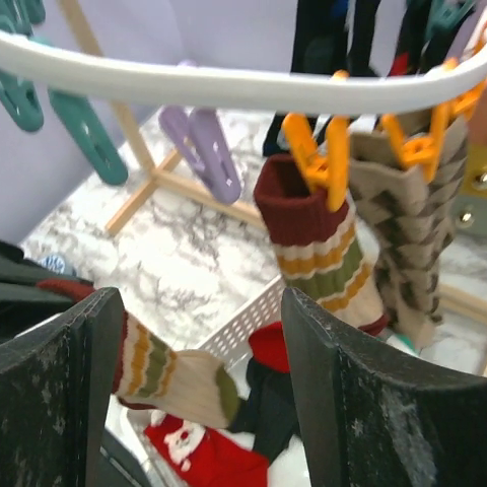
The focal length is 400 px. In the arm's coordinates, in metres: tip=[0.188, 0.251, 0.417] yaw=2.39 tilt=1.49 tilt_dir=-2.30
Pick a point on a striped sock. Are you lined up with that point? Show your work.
Striped sock: pixel (321, 261)
Where the gripper would land, going straight down: (288, 452)
Gap right in the picture ≈ 0.052 m
Gap up in the picture ≈ 0.065 m
Picture right, in the arm's axes = (cos(yaw), sin(yaw)) = (cos(2.39), sin(2.39)) = (-0.731, 0.683)
Picture up, in the arm's axes = (-sin(yaw), cos(yaw)) = (-0.683, -0.731)
Move = gap right × picture right + gap up × picture up = 0.052 × (-0.731, 0.683) + 0.065 × (-0.683, -0.731) = (-0.082, -0.012) m
Goal = tip + move = (0.188, 0.251) + (-0.082, -0.012) = (0.106, 0.239) m
Distance to move = √((-0.082)² + (-0.012)²) = 0.083 m
Lined up (within 0.02 m)? 0.083 ≥ 0.02, so no
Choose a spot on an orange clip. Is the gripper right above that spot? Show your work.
Orange clip: pixel (326, 171)
Where the gripper would land, going straight down: (288, 452)
Gap right in the picture ≈ 0.058 m
Gap up in the picture ≈ 0.077 m
Picture right, in the arm's axes = (cos(yaw), sin(yaw)) = (cos(2.39), sin(2.39)) = (-0.731, 0.683)
Picture up, in the arm's axes = (-sin(yaw), cos(yaw)) = (-0.683, -0.731)
Move = gap right × picture right + gap up × picture up = 0.058 × (-0.731, 0.683) + 0.077 × (-0.683, -0.731) = (-0.095, -0.017) m
Goal = tip + move = (0.188, 0.251) + (-0.095, -0.017) = (0.093, 0.234) m
Distance to move = √((-0.095)² + (-0.017)²) = 0.097 m
Lined up (within 0.02 m)? 0.097 ≥ 0.02, so no
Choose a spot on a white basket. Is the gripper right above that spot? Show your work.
White basket: pixel (226, 344)
Where the gripper would land, going straight down: (288, 452)
Gap right in the picture ≈ -0.064 m
Gap up in the picture ≈ 0.124 m
Picture right, in the arm's axes = (cos(yaw), sin(yaw)) = (cos(2.39), sin(2.39)) = (-0.731, 0.683)
Picture up, in the arm's axes = (-sin(yaw), cos(yaw)) = (-0.683, -0.731)
Move = gap right × picture right + gap up × picture up = -0.064 × (-0.731, 0.683) + 0.124 × (-0.683, -0.731) = (-0.038, -0.134) m
Goal = tip + move = (0.188, 0.251) + (-0.038, -0.134) = (0.150, 0.117) m
Distance to move = √((-0.038)² + (-0.134)²) = 0.139 m
Lined up (within 0.02 m)? 0.139 ≥ 0.02, so no
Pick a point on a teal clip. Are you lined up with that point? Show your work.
Teal clip: pixel (14, 91)
Where the gripper would land, going straight down: (288, 452)
Gap right in the picture ≈ -0.098 m
Gap up in the picture ≈ 0.121 m
Picture right, in the arm's axes = (cos(yaw), sin(yaw)) = (cos(2.39), sin(2.39)) = (-0.731, 0.683)
Picture up, in the arm's axes = (-sin(yaw), cos(yaw)) = (-0.683, -0.731)
Move = gap right × picture right + gap up × picture up = -0.098 × (-0.731, 0.683) + 0.121 × (-0.683, -0.731) = (-0.011, -0.155) m
Goal = tip + move = (0.188, 0.251) + (-0.011, -0.155) = (0.177, 0.096) m
Distance to move = √((-0.011)² + (-0.155)²) = 0.155 m
Lined up (within 0.02 m)? 0.155 ≥ 0.02, so no
